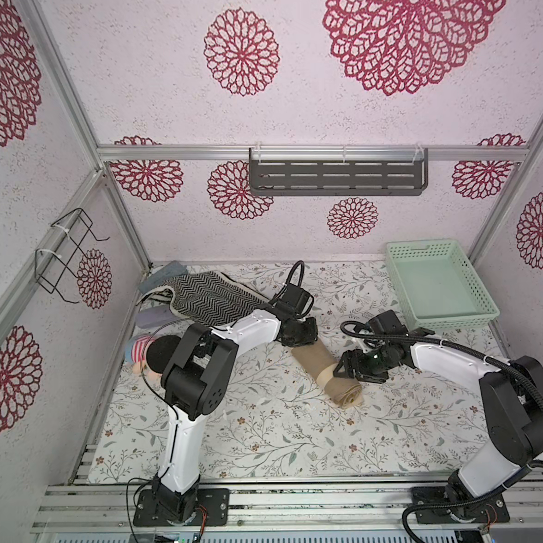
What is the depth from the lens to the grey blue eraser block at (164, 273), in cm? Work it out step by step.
True size: about 14.6 cm
Edge pixels: (144, 282), (184, 264)
Size in the image = sqrt((184 - 144)^2 + (282 - 264)^2) = 44 px
Focal length: about 340 px
Depth = focal length * true size / size in the image = 340 * 14.6 / 44 = 112.8 cm
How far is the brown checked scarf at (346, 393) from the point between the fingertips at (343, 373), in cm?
6.9
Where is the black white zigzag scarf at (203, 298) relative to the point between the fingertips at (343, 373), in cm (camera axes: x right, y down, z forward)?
-40.9, -19.8, 15.4
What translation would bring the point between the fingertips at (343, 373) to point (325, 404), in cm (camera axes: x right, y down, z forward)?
-4.5, 8.1, -0.2
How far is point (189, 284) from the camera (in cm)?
112.9
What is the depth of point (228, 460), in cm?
82.2
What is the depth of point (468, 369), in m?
0.542
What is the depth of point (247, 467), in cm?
81.1
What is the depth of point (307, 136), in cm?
92.9
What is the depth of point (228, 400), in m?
0.918
